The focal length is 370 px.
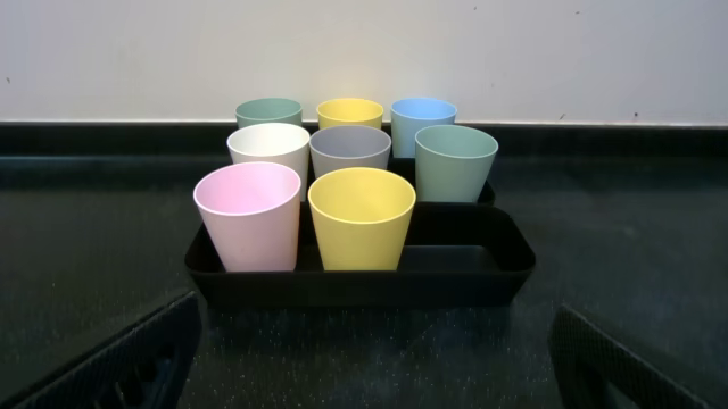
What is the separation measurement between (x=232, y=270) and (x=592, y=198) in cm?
40.2

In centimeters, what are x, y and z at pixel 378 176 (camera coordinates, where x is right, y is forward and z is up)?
(1.7, 28.7, 2.2)

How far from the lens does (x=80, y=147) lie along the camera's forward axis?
47.5cm

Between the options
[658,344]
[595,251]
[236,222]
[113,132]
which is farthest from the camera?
[113,132]

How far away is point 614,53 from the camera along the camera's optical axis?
0.44 metres

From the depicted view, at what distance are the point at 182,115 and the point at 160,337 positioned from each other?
0.45m

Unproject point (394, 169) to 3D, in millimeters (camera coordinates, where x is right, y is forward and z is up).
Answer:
(41, 398, 38)

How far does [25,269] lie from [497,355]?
396mm

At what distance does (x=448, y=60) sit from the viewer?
439 mm

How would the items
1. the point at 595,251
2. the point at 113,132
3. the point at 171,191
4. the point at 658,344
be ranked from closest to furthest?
the point at 658,344 → the point at 595,251 → the point at 171,191 → the point at 113,132

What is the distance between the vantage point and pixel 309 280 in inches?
10.35

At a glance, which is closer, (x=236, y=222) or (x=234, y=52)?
(x=236, y=222)

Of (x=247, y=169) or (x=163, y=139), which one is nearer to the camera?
(x=247, y=169)

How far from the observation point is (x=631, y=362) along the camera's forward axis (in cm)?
6.9

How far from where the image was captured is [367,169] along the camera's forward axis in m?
0.29

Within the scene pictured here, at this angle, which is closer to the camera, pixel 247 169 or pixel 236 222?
pixel 236 222

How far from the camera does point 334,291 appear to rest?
0.894 ft

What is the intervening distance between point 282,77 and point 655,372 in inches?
17.53

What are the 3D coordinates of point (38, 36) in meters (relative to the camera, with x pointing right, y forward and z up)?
(-0.364, 0.419, 0.193)

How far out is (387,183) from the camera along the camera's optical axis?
284 millimetres

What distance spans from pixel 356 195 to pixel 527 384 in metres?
0.18

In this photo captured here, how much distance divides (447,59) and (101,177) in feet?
1.46

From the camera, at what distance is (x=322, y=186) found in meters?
0.28
